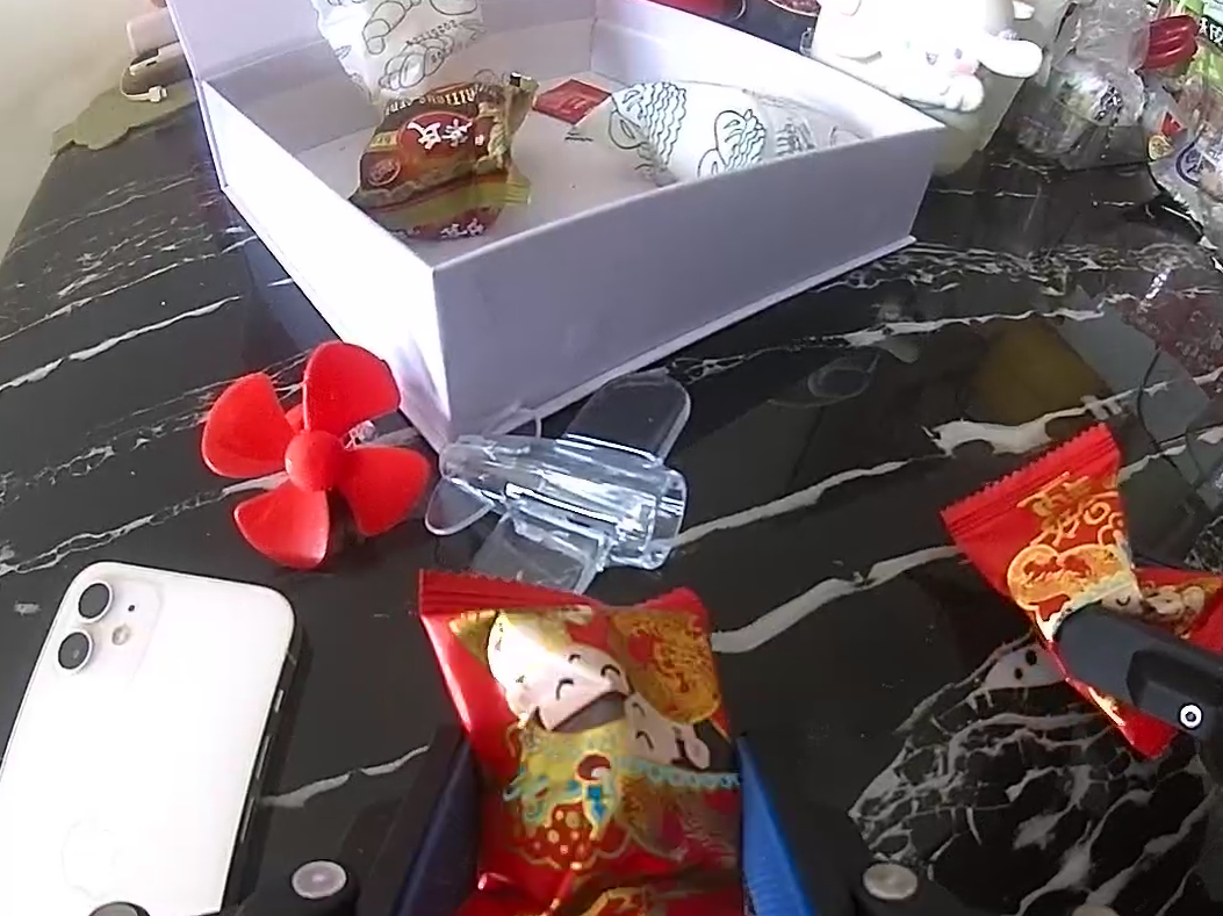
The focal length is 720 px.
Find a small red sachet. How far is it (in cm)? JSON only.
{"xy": [1044, 535], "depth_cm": 15.2}
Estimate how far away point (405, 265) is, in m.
0.14
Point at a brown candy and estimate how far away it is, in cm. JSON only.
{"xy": [438, 173], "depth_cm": 20.9}
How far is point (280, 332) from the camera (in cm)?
21.2
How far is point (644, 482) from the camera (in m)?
0.15
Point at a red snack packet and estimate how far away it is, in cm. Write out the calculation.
Position in the image: (592, 713)
Edges: (483, 783), (735, 767)
Apparent size = √((735 - 483)² + (783 - 767)²) = 253 px
Actual size ≈ 4.0 cm
Depth = focal length · actual size / apparent size = 720 · 4.0 / 253 = 11.4 cm
